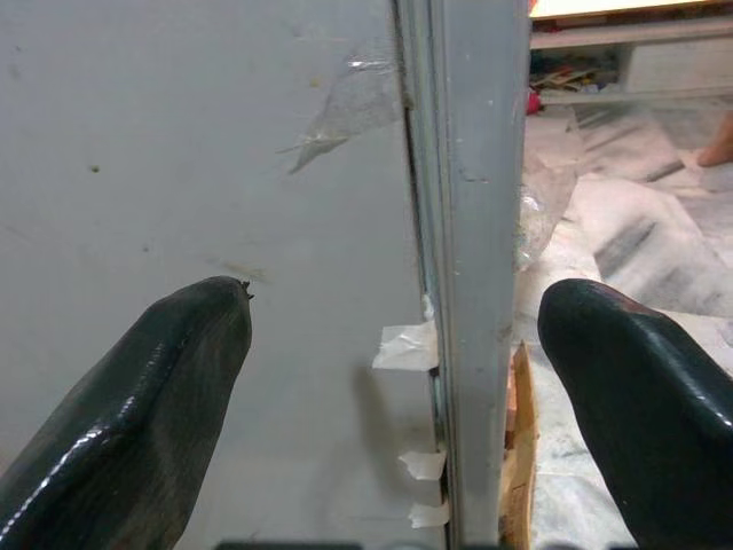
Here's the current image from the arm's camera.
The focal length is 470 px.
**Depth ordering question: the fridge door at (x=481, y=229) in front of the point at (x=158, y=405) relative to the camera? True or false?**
false

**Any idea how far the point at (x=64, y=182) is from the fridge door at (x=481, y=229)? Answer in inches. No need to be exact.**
around 7 inches

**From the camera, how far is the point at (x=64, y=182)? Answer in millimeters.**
around 203 millimeters

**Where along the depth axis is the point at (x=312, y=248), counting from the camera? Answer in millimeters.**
around 207 millimeters

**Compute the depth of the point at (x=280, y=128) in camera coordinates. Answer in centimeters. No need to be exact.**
around 17 centimeters

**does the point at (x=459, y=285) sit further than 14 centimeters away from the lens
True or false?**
true

